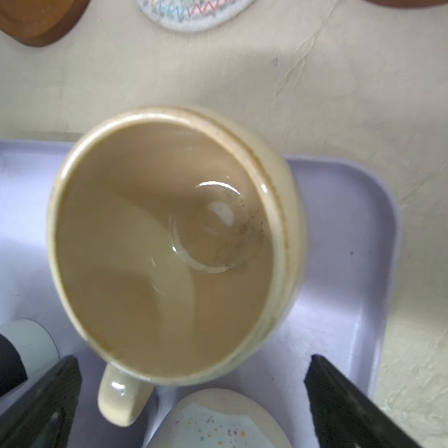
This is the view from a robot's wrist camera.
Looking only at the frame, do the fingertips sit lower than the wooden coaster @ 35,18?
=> Yes.
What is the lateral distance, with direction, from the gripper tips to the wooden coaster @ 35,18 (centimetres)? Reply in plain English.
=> The lateral move that lines the hand up with the wooden coaster @ 35,18 is 12.3 centimetres to the left.
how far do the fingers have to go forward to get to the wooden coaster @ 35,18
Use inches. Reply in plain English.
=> Only counting the approach direction, the wooden coaster @ 35,18 is forward of the fingertip plane by 7.1 inches.
